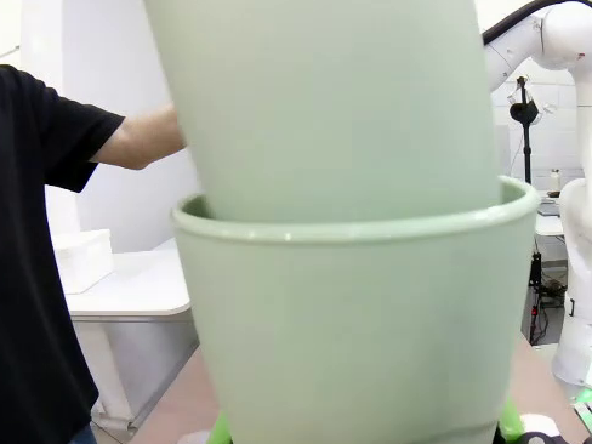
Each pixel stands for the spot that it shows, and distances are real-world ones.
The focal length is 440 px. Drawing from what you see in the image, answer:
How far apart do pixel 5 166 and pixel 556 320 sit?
3090mm

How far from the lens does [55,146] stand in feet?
1.92

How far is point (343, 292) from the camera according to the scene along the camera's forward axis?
0.06 m

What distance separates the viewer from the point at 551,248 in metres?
3.31

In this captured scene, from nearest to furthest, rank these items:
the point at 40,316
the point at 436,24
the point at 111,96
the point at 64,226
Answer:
the point at 436,24, the point at 40,316, the point at 64,226, the point at 111,96

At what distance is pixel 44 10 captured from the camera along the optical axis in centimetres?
157.7

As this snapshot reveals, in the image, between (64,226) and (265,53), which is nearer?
(265,53)

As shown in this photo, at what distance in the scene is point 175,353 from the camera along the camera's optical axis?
102.45 inches

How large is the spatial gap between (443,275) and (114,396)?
7.544 feet

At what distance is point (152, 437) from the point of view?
0.53 meters

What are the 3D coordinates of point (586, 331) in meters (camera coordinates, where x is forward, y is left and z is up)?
(0.694, -0.554, -0.204)

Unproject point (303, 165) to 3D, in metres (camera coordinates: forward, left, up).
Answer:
(0.066, -0.001, 0.009)

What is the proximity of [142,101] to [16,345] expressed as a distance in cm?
212.3

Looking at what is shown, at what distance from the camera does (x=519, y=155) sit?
111.98 inches

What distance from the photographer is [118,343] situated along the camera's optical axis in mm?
2021

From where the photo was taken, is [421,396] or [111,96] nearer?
[421,396]

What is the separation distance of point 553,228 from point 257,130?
6.998 feet

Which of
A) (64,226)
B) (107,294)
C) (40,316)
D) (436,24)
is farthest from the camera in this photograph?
(64,226)

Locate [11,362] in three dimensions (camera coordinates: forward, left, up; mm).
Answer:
(461, 369, -169)

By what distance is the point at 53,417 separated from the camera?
51.9 centimetres

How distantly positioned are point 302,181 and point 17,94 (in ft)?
2.09

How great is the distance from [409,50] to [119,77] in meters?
2.35

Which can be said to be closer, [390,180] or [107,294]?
[390,180]
